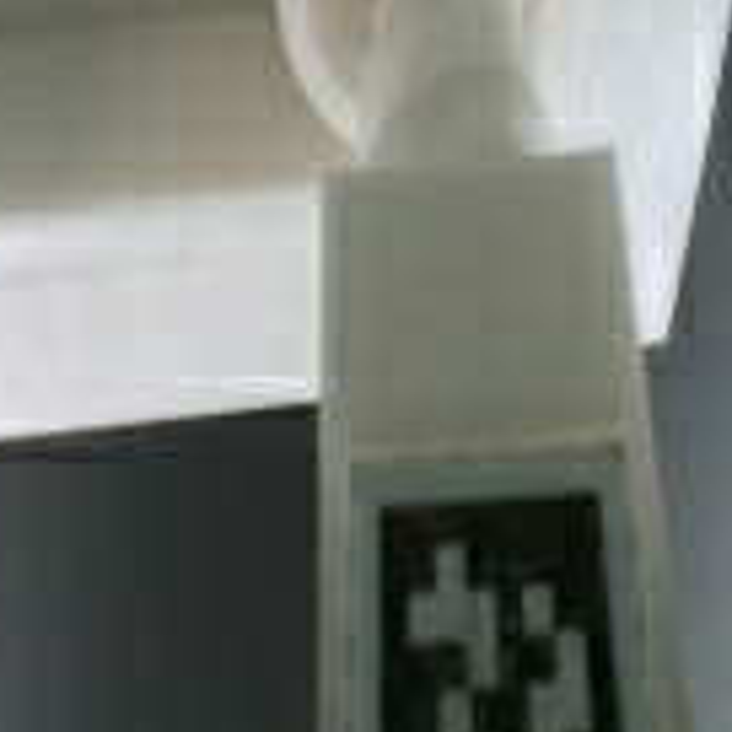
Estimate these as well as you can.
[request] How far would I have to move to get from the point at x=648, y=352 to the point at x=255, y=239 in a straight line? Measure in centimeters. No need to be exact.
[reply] Close to 10 cm.
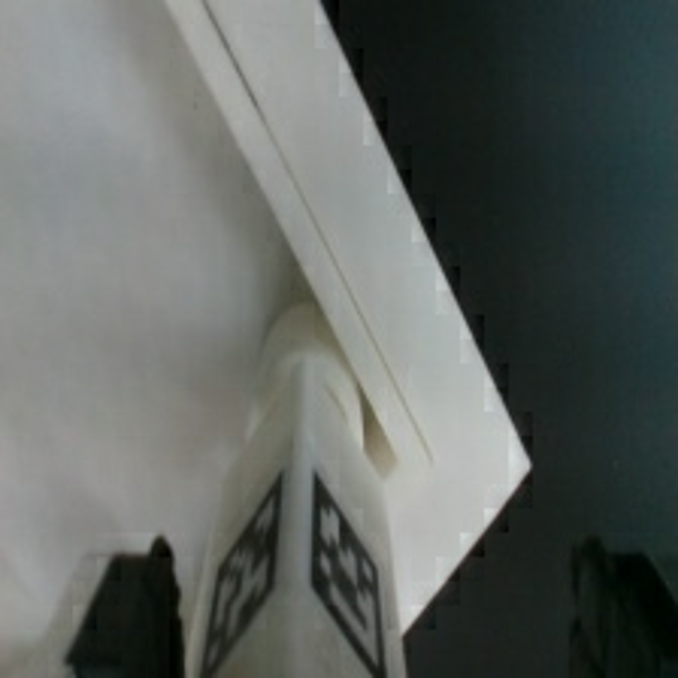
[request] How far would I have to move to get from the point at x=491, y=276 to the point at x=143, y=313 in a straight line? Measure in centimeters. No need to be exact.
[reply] Close to 11 cm.
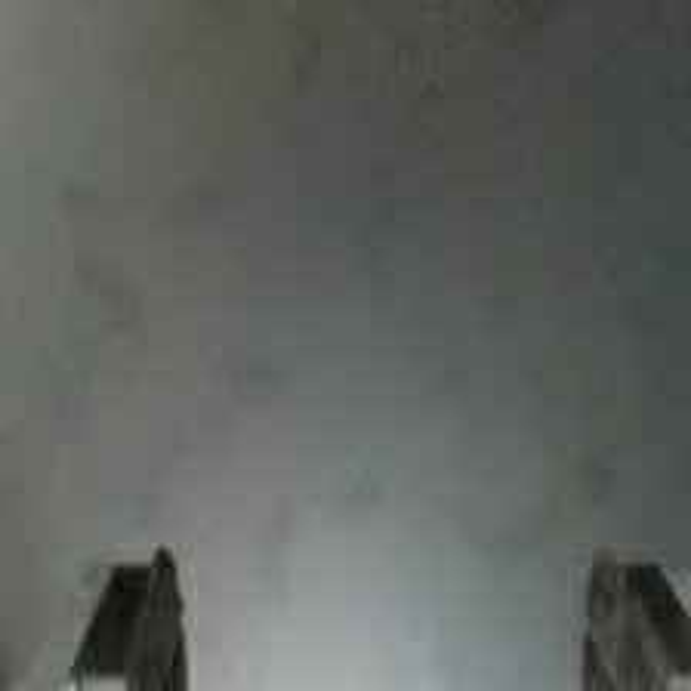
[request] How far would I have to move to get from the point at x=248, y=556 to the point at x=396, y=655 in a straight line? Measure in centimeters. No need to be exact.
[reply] Close to 5 cm.
